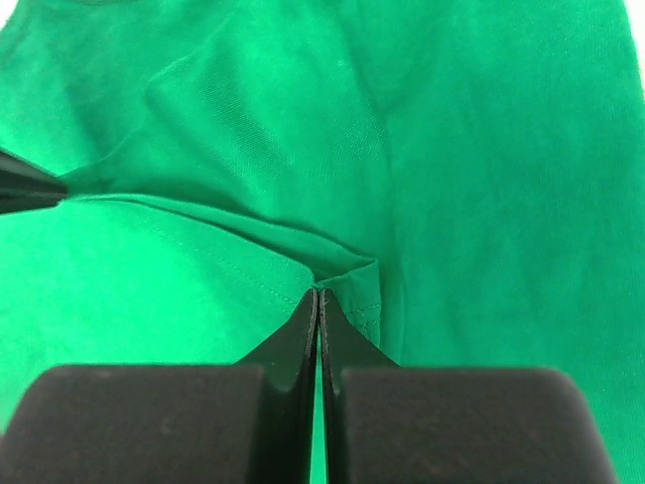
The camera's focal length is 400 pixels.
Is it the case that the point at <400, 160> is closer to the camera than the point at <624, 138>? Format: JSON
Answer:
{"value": false}
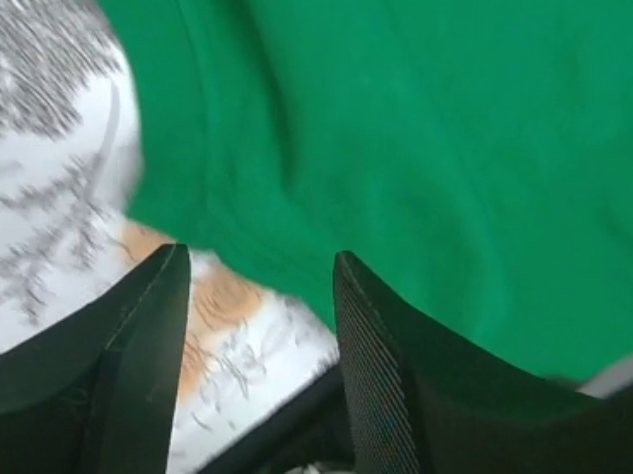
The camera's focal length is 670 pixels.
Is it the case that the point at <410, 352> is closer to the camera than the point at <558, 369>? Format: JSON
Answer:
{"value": true}
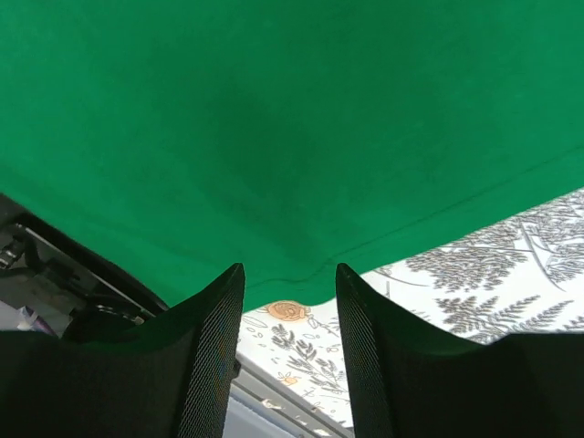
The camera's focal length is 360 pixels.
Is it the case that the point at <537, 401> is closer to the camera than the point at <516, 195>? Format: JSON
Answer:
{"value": true}
